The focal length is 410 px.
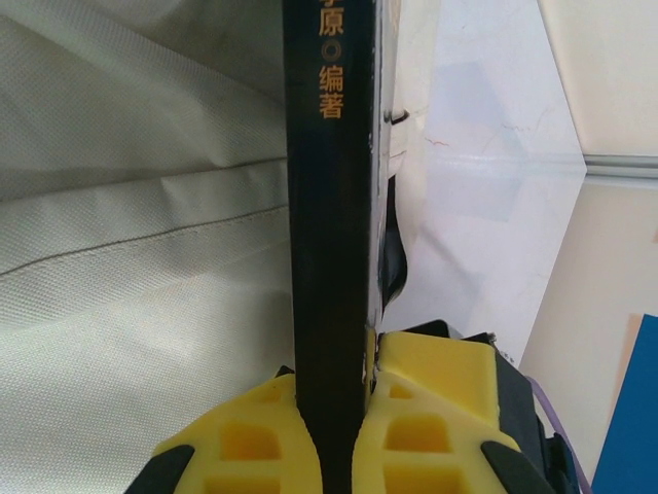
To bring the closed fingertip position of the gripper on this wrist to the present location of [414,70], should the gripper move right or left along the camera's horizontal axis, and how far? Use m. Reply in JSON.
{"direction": "right", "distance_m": 0.060}

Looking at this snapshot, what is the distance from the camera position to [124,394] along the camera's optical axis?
14.1cm

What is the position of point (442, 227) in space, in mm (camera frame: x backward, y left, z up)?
(-385, -107, 16)

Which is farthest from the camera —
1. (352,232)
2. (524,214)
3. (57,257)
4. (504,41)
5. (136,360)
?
(524,214)

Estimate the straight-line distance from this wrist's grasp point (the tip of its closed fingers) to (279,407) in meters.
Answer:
0.02

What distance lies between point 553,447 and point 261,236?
5.79 inches

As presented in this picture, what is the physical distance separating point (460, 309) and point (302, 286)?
1.355ft

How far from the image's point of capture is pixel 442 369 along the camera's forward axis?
12.5 cm

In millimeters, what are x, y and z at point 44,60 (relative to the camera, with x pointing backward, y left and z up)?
(-108, 77, 50)

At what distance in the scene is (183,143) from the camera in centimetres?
14.0

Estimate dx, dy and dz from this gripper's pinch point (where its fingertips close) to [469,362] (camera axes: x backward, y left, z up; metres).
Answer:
(-0.035, -0.043, -0.003)

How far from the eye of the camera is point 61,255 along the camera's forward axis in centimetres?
11.5

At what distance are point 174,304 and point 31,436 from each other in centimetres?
5.8

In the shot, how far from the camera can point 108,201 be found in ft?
0.40

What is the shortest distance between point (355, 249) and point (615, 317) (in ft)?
2.35

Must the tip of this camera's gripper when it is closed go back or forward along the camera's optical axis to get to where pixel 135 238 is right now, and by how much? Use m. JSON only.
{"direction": "forward", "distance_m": 0.037}

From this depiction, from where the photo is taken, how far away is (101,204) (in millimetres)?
121

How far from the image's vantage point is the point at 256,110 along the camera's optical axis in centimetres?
15.7

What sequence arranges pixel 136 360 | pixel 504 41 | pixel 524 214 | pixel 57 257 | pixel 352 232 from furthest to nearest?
pixel 524 214
pixel 504 41
pixel 136 360
pixel 57 257
pixel 352 232

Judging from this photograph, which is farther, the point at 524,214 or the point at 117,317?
the point at 524,214

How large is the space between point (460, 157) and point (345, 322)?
35.3 centimetres

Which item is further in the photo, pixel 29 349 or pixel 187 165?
pixel 187 165

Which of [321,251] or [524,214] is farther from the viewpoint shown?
[524,214]

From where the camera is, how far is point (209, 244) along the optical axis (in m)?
0.15

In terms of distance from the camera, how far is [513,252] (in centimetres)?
52.5

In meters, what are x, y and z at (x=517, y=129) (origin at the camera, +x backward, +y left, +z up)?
(-0.460, -0.215, 0.132)

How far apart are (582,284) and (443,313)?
384 millimetres
